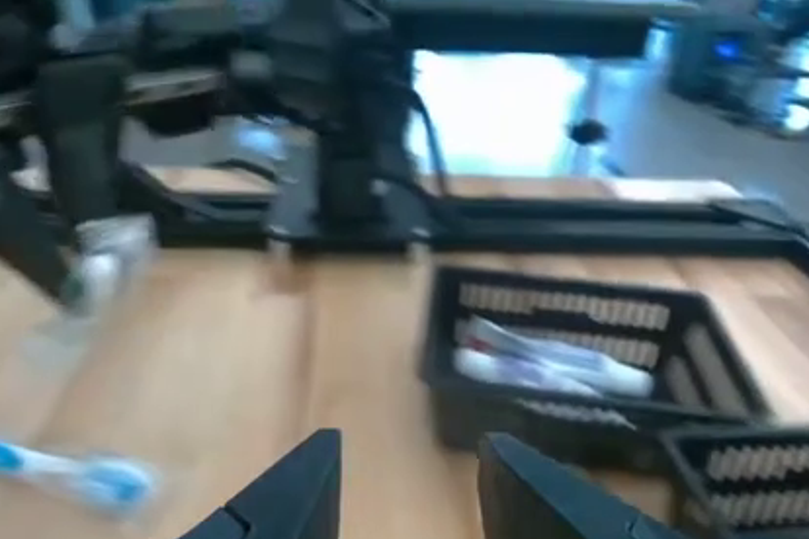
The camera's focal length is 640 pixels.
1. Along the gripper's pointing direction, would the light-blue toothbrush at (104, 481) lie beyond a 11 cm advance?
yes
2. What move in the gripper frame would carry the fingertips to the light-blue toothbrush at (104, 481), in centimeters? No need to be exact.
Go 13 cm to the left, 10 cm down and 15 cm forward.
